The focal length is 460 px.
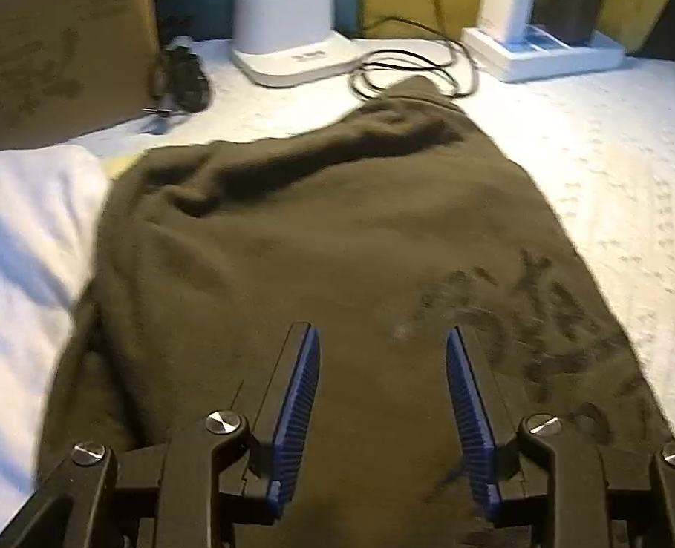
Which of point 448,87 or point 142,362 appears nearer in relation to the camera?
point 142,362

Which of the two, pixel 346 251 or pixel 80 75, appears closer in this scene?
pixel 346 251

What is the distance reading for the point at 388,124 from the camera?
0.839 feet

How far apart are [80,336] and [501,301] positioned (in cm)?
18.2

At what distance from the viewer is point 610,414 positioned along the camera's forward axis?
0.546 ft

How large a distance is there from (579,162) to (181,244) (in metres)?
0.272

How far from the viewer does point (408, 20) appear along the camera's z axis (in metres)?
0.407

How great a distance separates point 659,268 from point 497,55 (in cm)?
23.9

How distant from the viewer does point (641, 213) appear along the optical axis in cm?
25.9

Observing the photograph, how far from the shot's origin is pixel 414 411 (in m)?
0.159

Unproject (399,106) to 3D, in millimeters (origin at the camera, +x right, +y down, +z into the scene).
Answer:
(37, -101, 261)

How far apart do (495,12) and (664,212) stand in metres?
0.236

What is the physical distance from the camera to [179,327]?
0.547 ft

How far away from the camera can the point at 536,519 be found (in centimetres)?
6.6

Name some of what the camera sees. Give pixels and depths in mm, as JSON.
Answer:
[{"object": "dark olive garment", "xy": [327, 251], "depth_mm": 206}, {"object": "cardboard box", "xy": [14, 66], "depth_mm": 232}]

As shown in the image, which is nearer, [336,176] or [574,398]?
[574,398]

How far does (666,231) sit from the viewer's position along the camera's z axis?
0.248 m

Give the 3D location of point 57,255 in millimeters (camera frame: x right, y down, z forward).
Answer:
(-138, -5, 195)
